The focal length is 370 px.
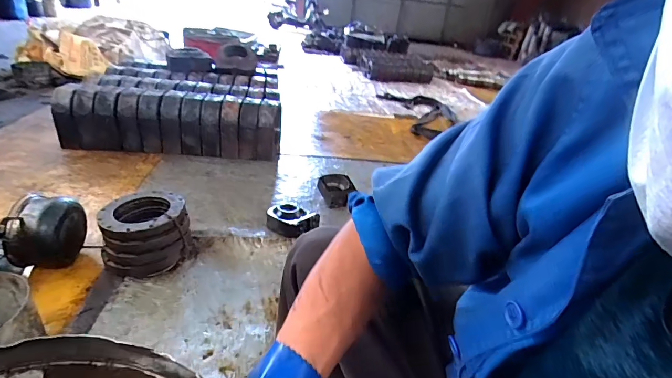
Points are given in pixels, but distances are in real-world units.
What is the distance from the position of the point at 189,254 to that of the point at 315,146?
4.558 feet

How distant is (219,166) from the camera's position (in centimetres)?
195.6

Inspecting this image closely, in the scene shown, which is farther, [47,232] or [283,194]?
[283,194]

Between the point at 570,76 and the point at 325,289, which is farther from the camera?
the point at 325,289

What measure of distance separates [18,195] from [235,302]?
3.636ft

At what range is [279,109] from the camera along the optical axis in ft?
7.210

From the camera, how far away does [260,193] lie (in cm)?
174.0

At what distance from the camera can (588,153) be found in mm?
239

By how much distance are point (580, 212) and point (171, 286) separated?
1.141 meters

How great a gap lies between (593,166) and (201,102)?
6.757 ft

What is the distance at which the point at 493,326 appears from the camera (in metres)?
0.297

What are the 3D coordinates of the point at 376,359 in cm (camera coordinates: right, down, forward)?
(5.7, 23.9, 51.8)

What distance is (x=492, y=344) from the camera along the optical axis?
29.8cm

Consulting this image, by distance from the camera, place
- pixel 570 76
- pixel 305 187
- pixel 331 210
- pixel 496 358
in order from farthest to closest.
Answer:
pixel 305 187 > pixel 331 210 > pixel 496 358 > pixel 570 76

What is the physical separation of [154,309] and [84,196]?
0.832 meters

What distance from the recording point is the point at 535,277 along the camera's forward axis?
10.19 inches

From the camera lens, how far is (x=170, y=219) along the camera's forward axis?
1.135 meters

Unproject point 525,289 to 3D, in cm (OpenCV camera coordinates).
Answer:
(13.5, 7.1, 26.2)

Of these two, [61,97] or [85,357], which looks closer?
[85,357]

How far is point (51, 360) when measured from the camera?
527mm

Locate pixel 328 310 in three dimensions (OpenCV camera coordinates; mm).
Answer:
(-7, 122, 371)

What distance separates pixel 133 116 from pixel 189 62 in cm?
95.9

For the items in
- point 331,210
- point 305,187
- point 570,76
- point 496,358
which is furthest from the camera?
point 305,187
